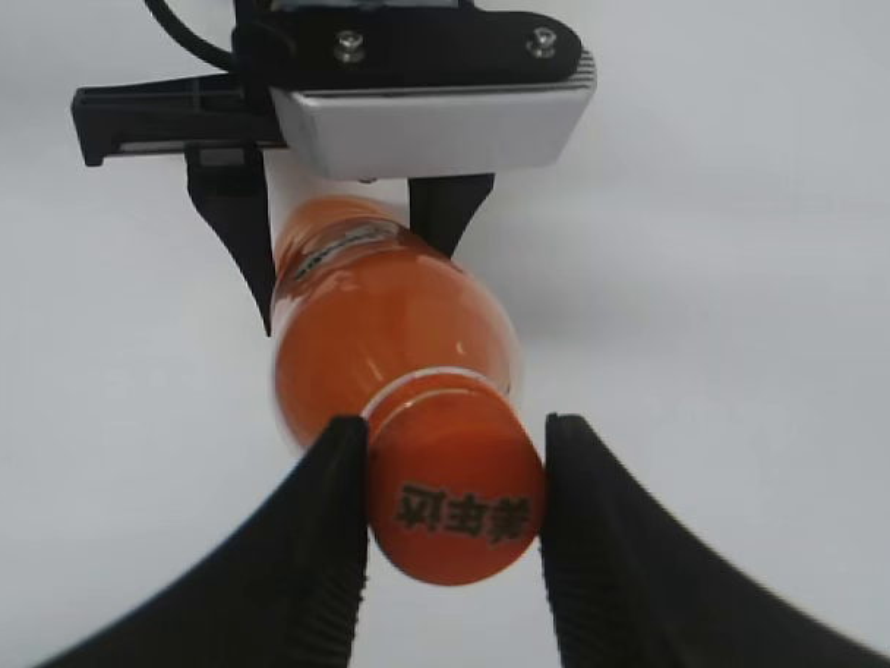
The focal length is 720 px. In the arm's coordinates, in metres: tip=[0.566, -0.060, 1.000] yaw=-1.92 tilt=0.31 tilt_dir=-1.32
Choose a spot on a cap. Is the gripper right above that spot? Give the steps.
Cap: at (451, 503)
Going straight down, the gripper lands at: (459, 475)
Error right in the picture ≈ -0.005 m
Error up in the picture ≈ 0.002 m
Picture right, in the arm's axes = (cos(yaw), sin(yaw)) = (cos(-1.92), sin(-1.92)) = (-0.342, -0.940)
Picture up, in the arm's axes = (-sin(yaw), cos(yaw)) = (0.940, -0.342)
Move = error right × picture right + error up × picture up = -0.005 × (-0.342, -0.940) + 0.002 × (0.940, -0.342) = (0.004, 0.004) m
Target = tip + move = (0.566, -0.060) + (0.004, 0.004) = (0.570, -0.056) m
Length of the move = √(0.004² + 0.004²) = 0.006 m
Lined up (within 0.02 m)? 0.006 < 0.02, so yes
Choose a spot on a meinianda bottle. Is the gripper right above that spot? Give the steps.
Meinianda bottle: at (378, 327)
Going straight down, the gripper lands at: (459, 475)
Error right in the picture ≈ -0.008 m
Error up in the picture ≈ 0.019 m
Picture right, in the arm's axes = (cos(yaw), sin(yaw)) = (cos(-1.92), sin(-1.92)) = (-0.342, -0.940)
Picture up, in the arm's axes = (-sin(yaw), cos(yaw)) = (0.940, -0.342)
Move = error right × picture right + error up × picture up = -0.008 × (-0.342, -0.940) + 0.019 × (0.940, -0.342) = (0.021, 0.001) m
Target = tip + move = (0.566, -0.060) + (0.021, 0.001) = (0.587, -0.059) m
Length of the move = √(0.021² + 0.001²) = 0.021 m
Lined up (within 0.02 m)? 0.021 ≥ 0.02, so no
